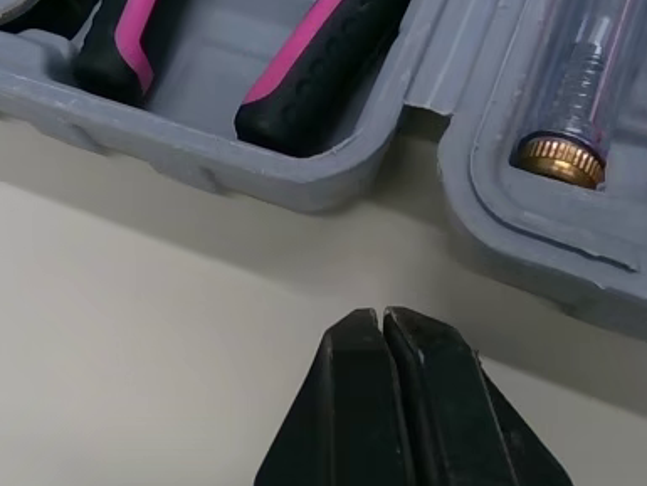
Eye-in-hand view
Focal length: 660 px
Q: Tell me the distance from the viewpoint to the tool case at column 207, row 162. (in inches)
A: 4.1in
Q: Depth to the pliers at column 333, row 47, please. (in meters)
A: 0.108m
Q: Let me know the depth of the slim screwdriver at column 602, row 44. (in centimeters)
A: 11.0cm
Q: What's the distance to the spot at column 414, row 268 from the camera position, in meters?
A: 0.111m
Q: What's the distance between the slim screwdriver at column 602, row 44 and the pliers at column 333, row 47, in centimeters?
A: 4.5cm
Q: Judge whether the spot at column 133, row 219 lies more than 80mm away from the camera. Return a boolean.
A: true
